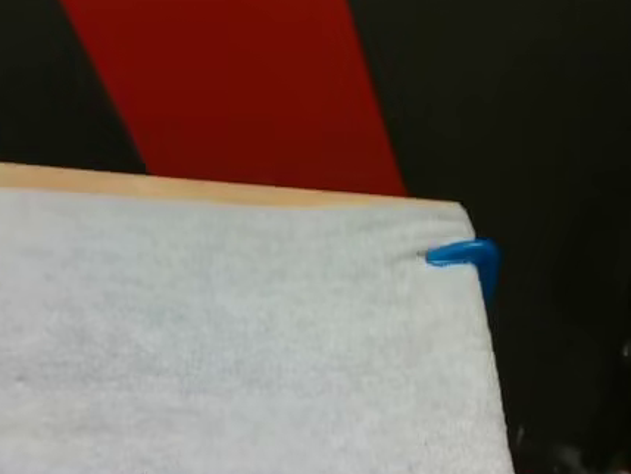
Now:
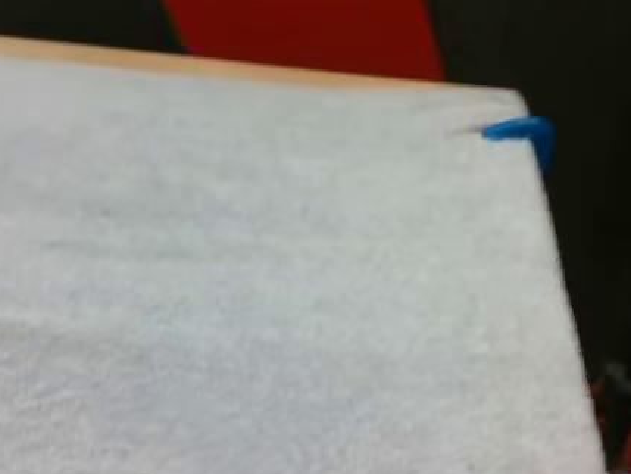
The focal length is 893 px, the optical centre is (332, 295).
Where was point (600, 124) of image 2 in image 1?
[551, 203]
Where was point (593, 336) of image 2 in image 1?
[550, 402]
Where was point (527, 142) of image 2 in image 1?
[471, 267]
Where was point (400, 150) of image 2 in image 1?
[341, 282]
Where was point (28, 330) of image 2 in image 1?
out of view
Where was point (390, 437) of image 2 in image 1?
out of view
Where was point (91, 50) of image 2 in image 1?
[14, 169]
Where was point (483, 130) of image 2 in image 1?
[426, 254]
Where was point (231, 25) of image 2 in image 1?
[171, 110]
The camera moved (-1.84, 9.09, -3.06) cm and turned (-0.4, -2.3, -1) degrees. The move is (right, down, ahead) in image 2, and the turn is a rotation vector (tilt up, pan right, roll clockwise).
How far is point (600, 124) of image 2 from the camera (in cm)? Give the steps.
Match in image 1: (551, 203)
Lens distortion: small
With the camera's turn undone = (551, 203) rotated by (0.4, 2.3, 1) degrees = (591, 200)
Parallax in y = 200 − 124 = 76 px
Pixels from centre = 200 − 295 = -95 px
Depth = (focal length × move down − pixels from centre × move ahead) / parallax = (893 × 9.09 − (-95) × (-3.06)) / 76 = (8117.37 − 290.7) / 76 = 7826.67 / 76 = 103.0 cm
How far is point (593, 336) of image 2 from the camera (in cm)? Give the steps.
Match in image 1: (550, 402)
Lens distortion: small
With the camera's turn undone = (550, 402) rotated by (0.4, 2.3, 1) degrees = (586, 401)
Parallax in y = 401 − 336 = 65 px
Pixels from centre = 401 − 295 = 106 px
Depth = (focal length × move down − pixels from centre × move ahead) / parallax = (893 × 9.09 − 106 × (-3.06)) / 65 = (8117.37 − (-324.36)) / 65 = 8441.73 / 65 = 129.9 cm
